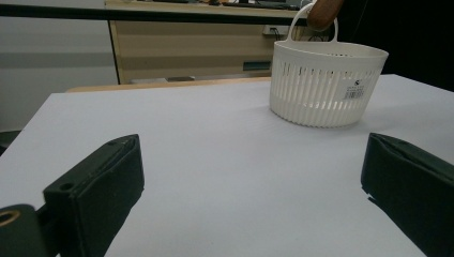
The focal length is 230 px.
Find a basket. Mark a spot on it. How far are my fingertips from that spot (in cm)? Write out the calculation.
Where the fingertips would meet: pixel (247, 144), depth ≈ 11.4 cm
Basket: pixel (326, 72), depth ≈ 28.8 cm
Ahead = object depth - fingertip depth = 28.8 - 11.4 = 17.4 cm
Right of the fingertips ≈ 11.3 cm
Down from the fingertips ≈ -7.8 cm
Total distance = √(ahead² + right² + down²) = √(17.4² + 11.3² + (-7.8)²) = 22.2 cm
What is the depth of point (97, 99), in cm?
37.7
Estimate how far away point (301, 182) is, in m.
0.225
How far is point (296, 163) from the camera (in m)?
0.253
